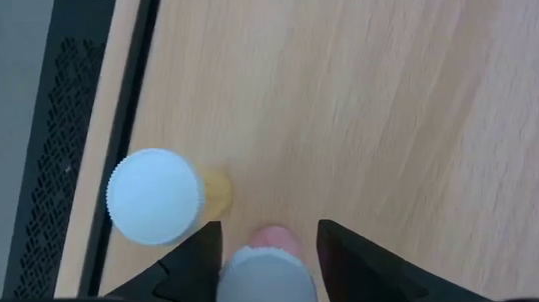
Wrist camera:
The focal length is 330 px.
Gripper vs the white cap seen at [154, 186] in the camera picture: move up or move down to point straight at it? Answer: Up from the camera's view.
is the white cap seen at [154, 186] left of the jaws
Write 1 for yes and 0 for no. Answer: 1
